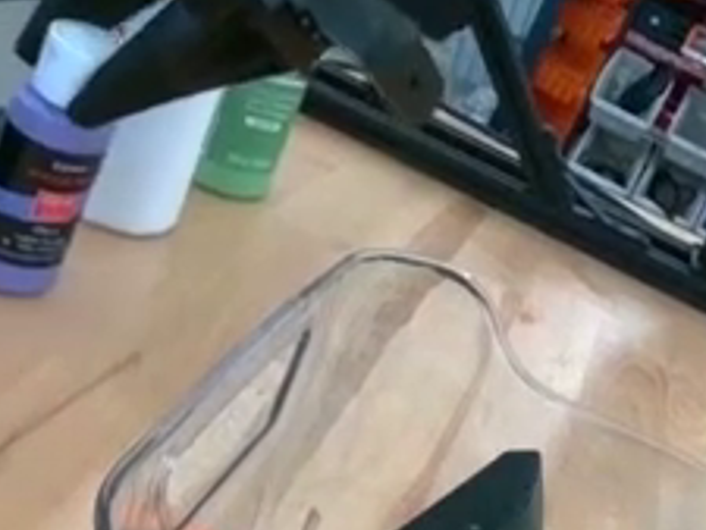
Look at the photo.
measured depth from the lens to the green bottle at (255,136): 535 mm.
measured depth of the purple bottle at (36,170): 387 mm.
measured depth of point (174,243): 488 mm.
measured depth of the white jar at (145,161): 463 mm.
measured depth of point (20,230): 394 mm.
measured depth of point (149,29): 362 mm.
